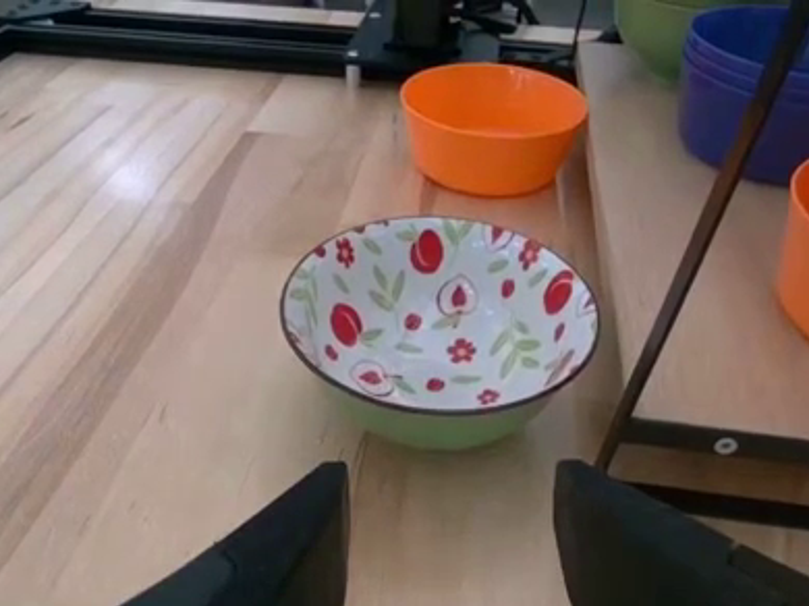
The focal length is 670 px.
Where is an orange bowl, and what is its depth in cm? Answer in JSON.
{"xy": [498, 115], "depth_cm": 46.9}
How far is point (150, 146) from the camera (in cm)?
46.3
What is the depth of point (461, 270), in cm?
30.3
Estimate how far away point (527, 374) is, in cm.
27.9
